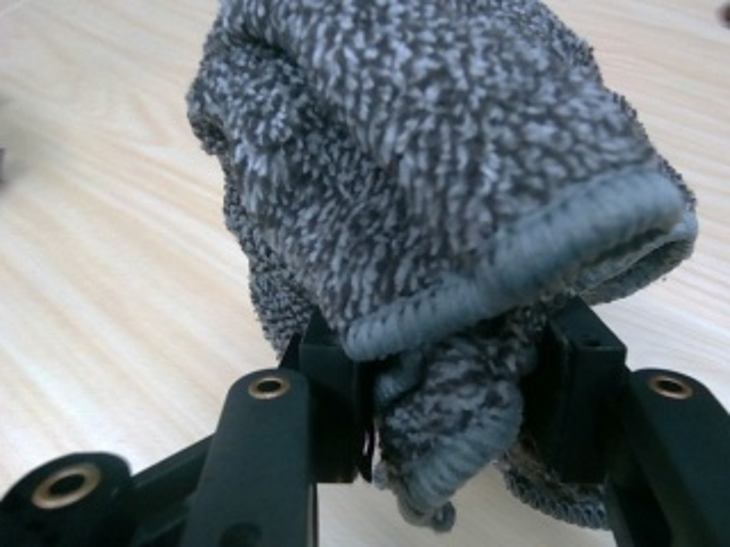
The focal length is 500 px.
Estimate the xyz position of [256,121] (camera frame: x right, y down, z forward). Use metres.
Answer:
(-0.017, -0.025, 0.082)

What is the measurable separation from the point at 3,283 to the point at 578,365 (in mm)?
287

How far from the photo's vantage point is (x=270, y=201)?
82mm

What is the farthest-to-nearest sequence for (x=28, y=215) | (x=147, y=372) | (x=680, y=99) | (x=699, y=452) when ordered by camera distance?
(x=28, y=215) > (x=680, y=99) > (x=147, y=372) > (x=699, y=452)

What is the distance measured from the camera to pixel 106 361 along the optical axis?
0.23 meters

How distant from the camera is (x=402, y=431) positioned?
0.252 feet

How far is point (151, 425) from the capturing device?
0.20 meters

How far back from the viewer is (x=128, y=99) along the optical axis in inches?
13.37

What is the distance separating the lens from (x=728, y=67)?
0.887 feet

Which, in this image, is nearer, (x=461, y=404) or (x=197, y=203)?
(x=461, y=404)

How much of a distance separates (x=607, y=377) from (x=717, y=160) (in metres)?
0.23

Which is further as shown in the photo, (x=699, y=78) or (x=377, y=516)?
(x=699, y=78)

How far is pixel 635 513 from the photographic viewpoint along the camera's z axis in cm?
6.3

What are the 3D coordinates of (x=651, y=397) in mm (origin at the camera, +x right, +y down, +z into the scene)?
(40, 17, 66)

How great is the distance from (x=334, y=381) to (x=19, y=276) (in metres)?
0.25

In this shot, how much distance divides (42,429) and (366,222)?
0.20 m

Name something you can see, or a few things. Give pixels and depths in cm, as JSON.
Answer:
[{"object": "cloth", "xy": [430, 160], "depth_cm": 6.3}]

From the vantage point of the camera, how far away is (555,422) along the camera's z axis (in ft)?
0.25
